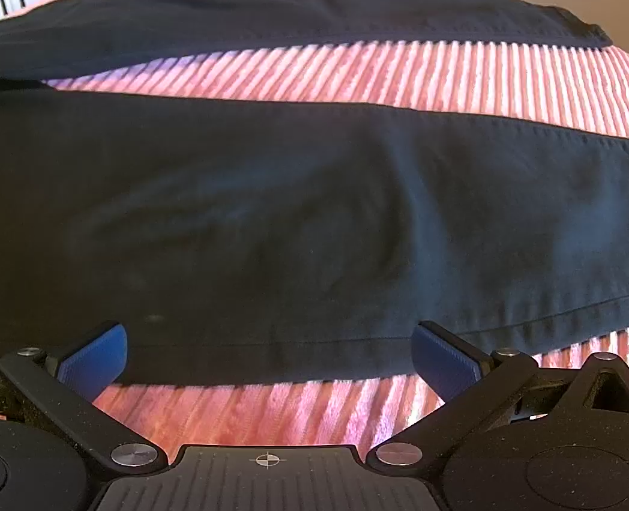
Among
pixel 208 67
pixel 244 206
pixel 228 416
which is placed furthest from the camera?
pixel 208 67

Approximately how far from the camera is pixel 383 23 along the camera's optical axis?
39.2 centimetres

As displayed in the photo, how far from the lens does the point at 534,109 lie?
336 mm

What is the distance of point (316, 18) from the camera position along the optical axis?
0.384 m

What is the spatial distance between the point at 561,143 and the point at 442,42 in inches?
6.19

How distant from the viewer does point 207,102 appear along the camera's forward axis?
296 mm

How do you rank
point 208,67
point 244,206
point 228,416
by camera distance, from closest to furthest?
point 228,416 → point 244,206 → point 208,67

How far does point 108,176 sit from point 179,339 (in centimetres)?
11.7

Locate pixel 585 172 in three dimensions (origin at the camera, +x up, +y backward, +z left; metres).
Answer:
(0.058, -0.290, -0.204)

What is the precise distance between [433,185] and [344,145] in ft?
0.201

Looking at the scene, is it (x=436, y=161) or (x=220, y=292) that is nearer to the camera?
(x=220, y=292)

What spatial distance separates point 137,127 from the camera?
10.83 inches

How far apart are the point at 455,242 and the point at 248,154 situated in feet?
0.432

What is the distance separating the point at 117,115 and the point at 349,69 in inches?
7.24

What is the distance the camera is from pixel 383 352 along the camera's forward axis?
0.667 ft

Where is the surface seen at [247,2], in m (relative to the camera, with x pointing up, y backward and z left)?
(0.245, -0.388, 0.061)

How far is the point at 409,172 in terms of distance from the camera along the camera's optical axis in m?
0.268

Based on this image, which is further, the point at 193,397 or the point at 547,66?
the point at 547,66

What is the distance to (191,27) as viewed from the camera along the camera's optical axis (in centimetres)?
36.3

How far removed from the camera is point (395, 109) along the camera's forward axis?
0.307 meters

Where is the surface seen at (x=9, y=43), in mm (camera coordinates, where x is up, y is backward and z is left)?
(196, -317, 282)

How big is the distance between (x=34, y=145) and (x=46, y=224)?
0.078 meters

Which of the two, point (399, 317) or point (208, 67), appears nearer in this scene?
point (399, 317)
